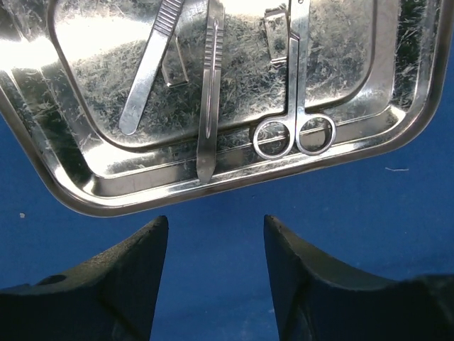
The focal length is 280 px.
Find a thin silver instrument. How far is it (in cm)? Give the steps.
Location: (158, 46)
Endpoints: (140, 62), (159, 69)
Apparent span = sqrt((159 - 140)**2 + (69 - 62)**2) = 20 px
True span ~ 1.0 cm
Distance = focal length * true span / apparent span = 280 * 1.0 / 20 = 14.0 cm
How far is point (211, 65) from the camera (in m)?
0.152
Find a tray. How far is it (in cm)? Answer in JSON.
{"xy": [72, 52], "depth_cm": 14.2}
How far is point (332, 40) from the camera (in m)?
0.153
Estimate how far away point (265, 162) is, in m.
0.182
